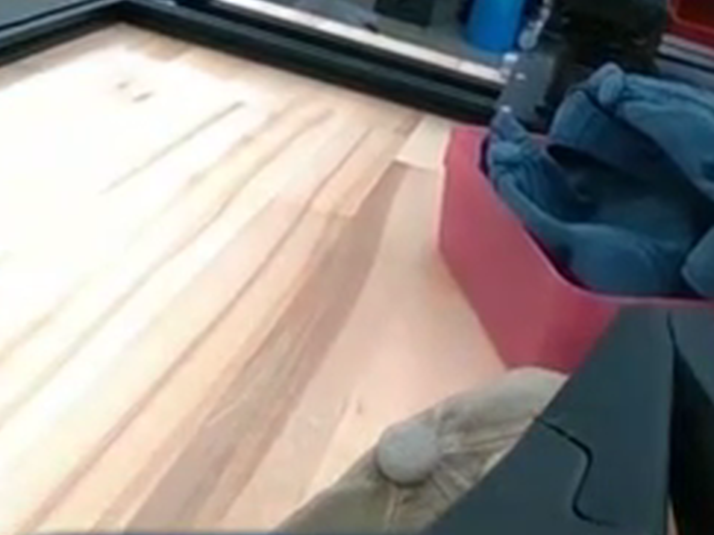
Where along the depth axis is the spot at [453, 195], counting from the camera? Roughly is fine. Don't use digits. Fifty-two centimetres.
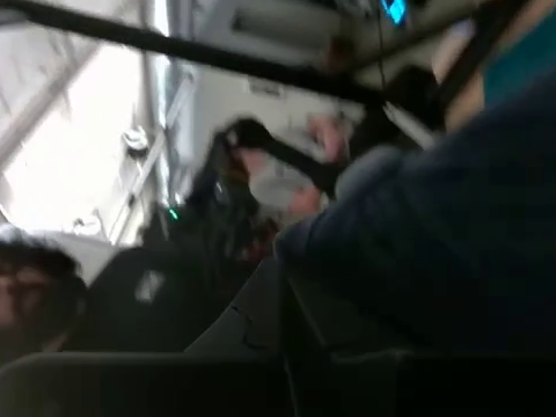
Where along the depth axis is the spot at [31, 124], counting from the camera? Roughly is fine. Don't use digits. Two hundred sixty centimetres.
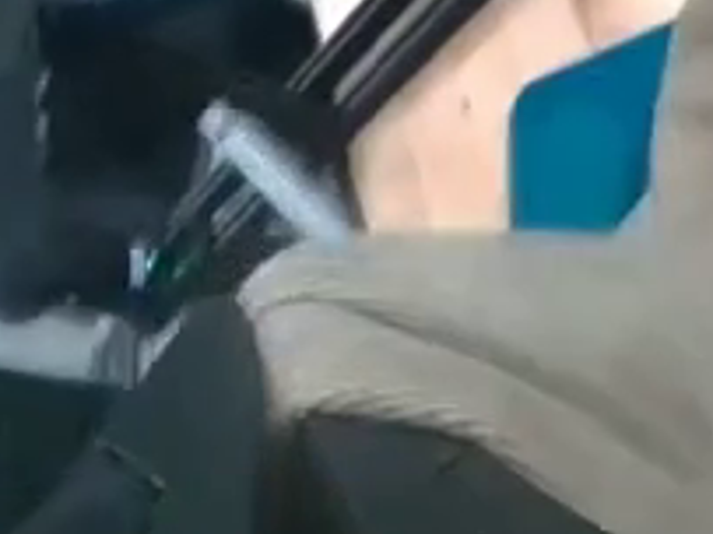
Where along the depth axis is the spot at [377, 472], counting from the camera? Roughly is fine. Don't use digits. Seven centimetres.
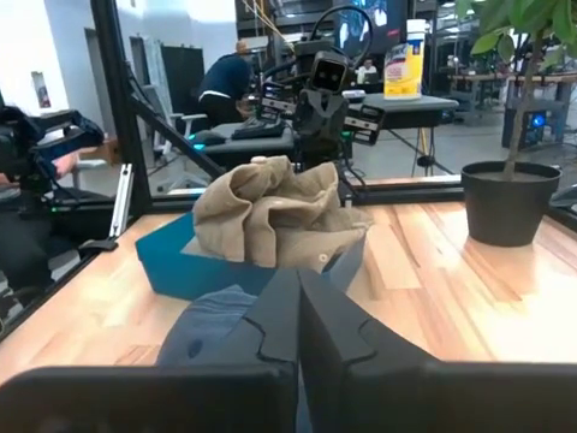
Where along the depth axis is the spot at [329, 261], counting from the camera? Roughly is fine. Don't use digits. Thirty-nine centimetres.
